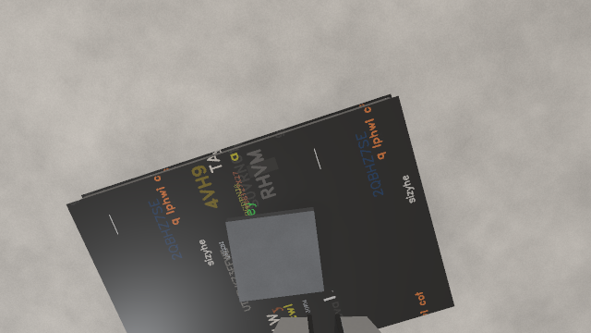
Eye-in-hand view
How far must the fingertips go to be at the tile at pixel (275, 253)? Answer: 159 millimetres
What translation of the gripper, in its own frame, lands the fingertips on pixel (78, 34)? Answer: Left: 130 millimetres, up: 72 millimetres, forward: 184 millimetres
For the fingers to point straight at pixel (223, 142), how much horizontal and vertical travel is needed? Answer: Left: 46 millimetres, up: 6 millimetres
Could you estimate how far the book at pixel (315, 166) is from the fingertips of the gripper? Answer: 158 millimetres
